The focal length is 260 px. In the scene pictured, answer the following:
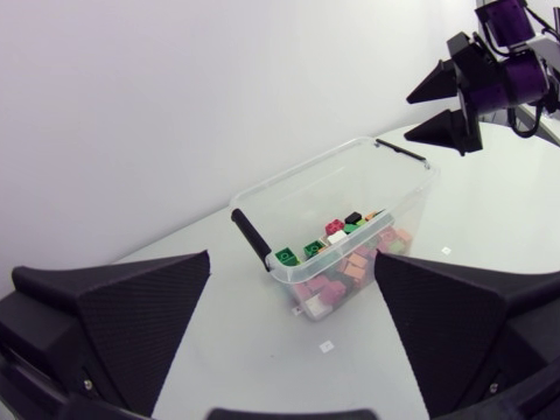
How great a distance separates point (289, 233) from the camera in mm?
472

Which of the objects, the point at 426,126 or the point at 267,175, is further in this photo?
the point at 267,175

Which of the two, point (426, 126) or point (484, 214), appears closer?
point (426, 126)

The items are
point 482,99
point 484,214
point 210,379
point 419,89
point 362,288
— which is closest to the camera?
point 482,99

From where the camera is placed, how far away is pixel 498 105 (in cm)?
20.5

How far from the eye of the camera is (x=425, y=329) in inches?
2.59

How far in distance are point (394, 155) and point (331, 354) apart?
1.093 feet

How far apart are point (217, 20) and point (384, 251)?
576 millimetres

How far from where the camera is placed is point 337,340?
363 mm

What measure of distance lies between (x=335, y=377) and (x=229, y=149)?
0.551m

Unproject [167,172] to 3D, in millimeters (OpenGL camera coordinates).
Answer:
(-275, 88, -599)

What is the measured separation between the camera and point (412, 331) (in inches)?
2.89

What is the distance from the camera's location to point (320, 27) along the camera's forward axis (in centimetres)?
57.4

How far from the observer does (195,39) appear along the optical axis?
0.471 metres

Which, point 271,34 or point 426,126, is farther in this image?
point 271,34

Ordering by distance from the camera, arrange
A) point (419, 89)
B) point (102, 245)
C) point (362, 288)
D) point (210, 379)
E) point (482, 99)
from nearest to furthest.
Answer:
point (482, 99)
point (419, 89)
point (210, 379)
point (362, 288)
point (102, 245)

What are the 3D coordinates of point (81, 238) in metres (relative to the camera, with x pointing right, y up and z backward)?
(-0.528, -0.087, -0.556)

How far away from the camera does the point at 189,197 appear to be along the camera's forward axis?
659 millimetres

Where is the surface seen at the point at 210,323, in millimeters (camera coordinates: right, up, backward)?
(-125, -206, -434)

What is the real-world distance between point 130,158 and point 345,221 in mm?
501

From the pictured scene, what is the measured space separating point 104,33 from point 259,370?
0.690 m

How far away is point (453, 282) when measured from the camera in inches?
2.16

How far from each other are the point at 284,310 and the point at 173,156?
0.426m
